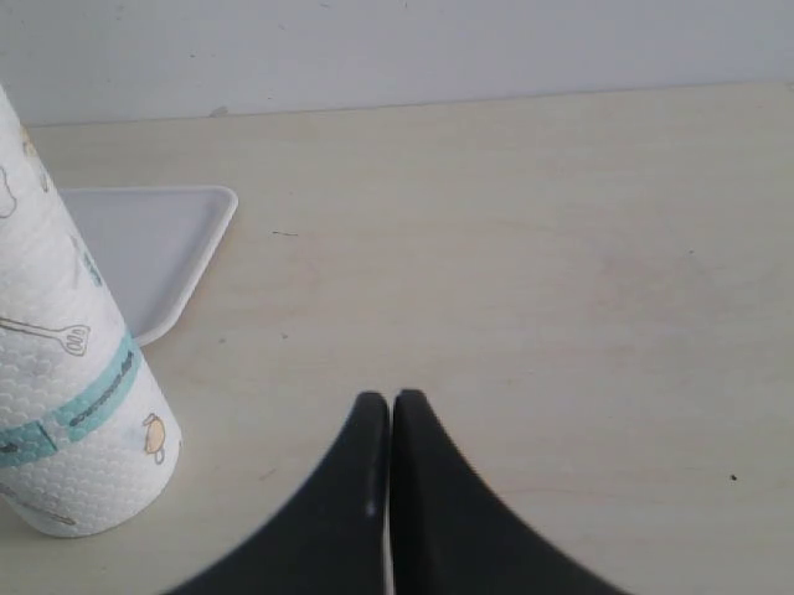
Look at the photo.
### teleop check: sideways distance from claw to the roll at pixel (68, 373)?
0.125 m to the left

